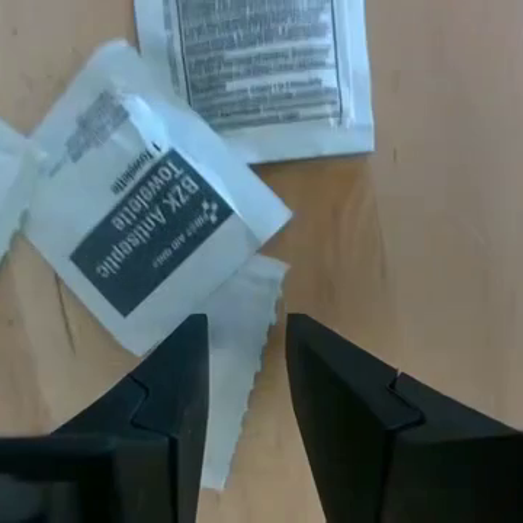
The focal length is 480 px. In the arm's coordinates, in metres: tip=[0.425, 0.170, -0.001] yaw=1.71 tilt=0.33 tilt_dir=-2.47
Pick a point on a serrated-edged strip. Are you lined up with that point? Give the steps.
Serrated-edged strip: at (241, 297)
Spot straight below the gripper: (259, 336)
Offset right in the picture ≈ -0.004 m
Offset up in the picture ≈ 0.010 m
Picture right, in the arm's axes = (cos(yaw), sin(yaw)) = (cos(1.71), sin(1.71)) = (-0.139, 0.990)
Picture up, in the arm's axes = (-sin(yaw), cos(yaw)) = (-0.990, -0.139)
Move = offset right * picture right + offset up * picture up = -0.004 * (-0.139, 0.990) + 0.010 * (-0.990, -0.139) = (-0.009, -0.005) m
Target = tip + move = (0.425, 0.170) + (-0.009, -0.005) = (0.416, 0.165) m
Length of the move = sqrt((-0.009)^2 + (-0.005)^2) = 0.010 m
Lined up (within 0.02 m)? 0.010 < 0.02, so yes
